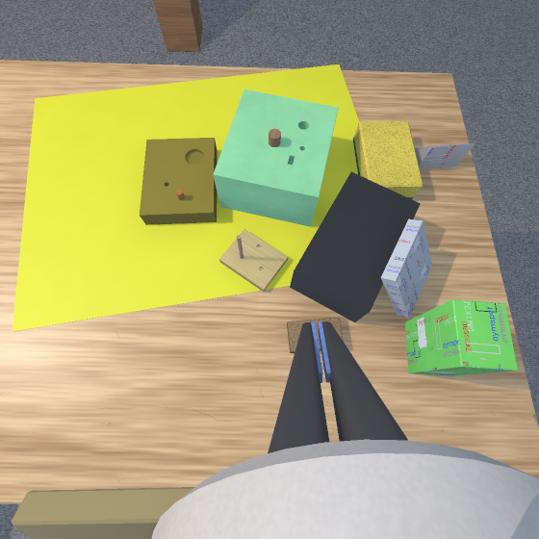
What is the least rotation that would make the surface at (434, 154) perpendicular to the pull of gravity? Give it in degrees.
90
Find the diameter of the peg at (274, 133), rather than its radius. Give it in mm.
14
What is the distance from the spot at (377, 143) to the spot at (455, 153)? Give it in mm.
101
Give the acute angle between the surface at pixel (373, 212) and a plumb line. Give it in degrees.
90
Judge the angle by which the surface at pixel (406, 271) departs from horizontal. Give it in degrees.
56
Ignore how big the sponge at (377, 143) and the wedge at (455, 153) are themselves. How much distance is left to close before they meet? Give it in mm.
9
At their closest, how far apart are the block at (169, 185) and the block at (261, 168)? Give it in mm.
5
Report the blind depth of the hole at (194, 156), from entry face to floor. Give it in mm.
4
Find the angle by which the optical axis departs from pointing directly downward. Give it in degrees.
21
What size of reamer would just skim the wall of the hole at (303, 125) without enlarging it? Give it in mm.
13
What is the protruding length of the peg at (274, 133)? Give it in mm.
14
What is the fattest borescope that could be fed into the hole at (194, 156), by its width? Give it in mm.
24
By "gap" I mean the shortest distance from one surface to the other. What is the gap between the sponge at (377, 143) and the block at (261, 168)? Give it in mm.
35
